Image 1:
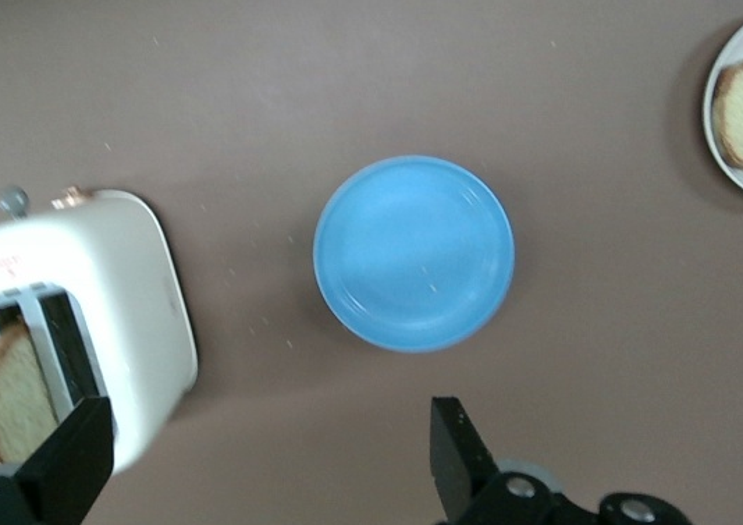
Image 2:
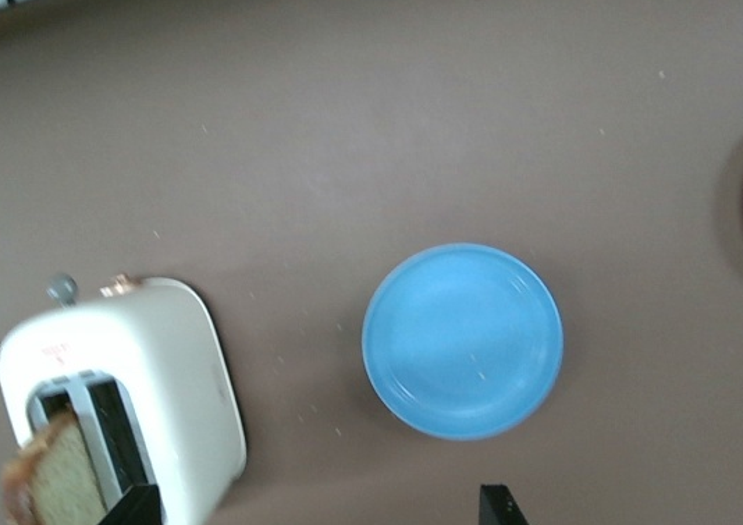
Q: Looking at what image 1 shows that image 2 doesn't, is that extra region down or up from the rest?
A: Down.
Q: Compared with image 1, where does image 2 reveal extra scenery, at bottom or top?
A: Top.
